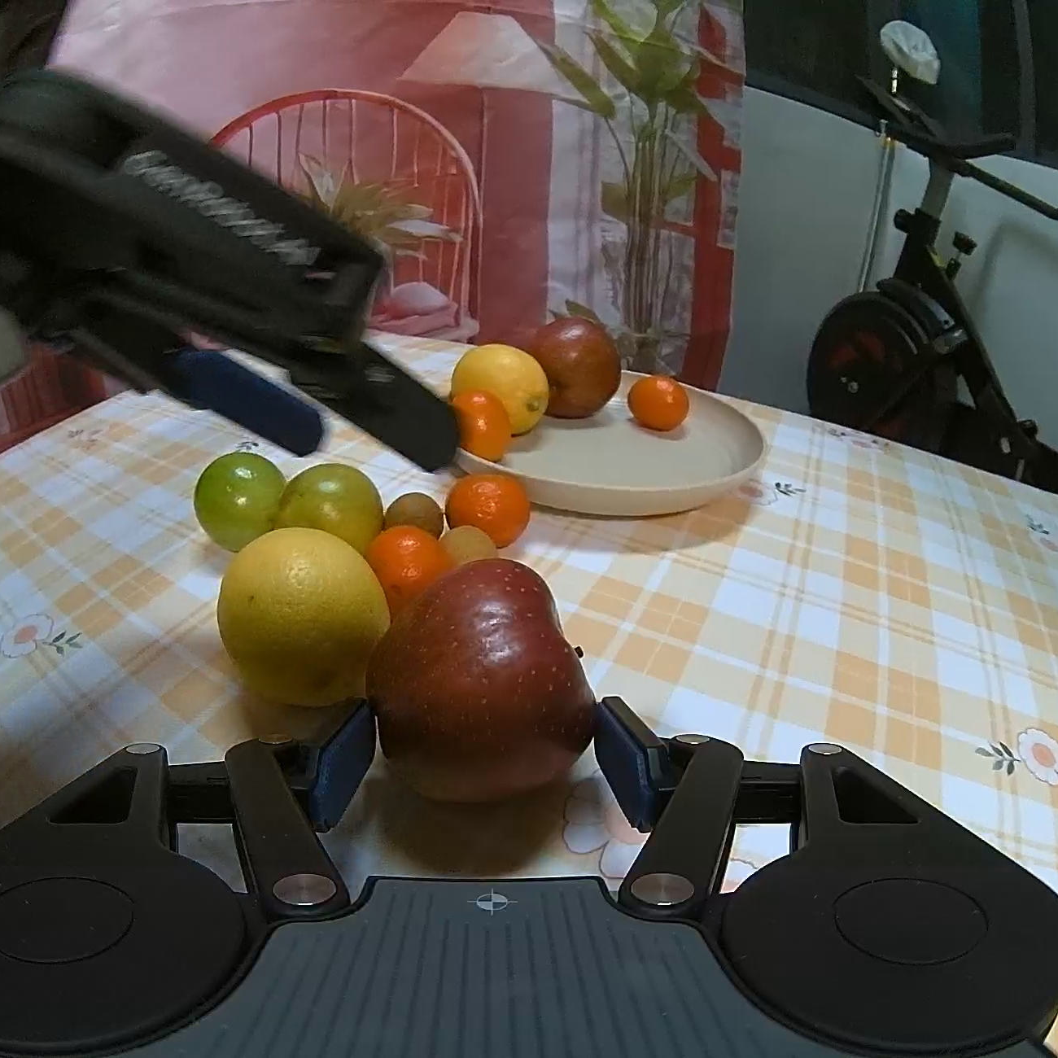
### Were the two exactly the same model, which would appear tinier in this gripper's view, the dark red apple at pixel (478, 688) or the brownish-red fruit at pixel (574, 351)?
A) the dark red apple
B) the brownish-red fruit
B)

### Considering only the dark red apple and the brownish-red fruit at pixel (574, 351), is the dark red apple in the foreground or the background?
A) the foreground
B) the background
A)

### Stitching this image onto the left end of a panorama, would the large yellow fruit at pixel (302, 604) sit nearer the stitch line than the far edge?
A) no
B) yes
A)

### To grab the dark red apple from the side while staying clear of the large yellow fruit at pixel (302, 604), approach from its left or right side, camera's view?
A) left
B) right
B)

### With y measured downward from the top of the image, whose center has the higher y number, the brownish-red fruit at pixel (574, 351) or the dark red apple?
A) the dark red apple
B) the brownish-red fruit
A)

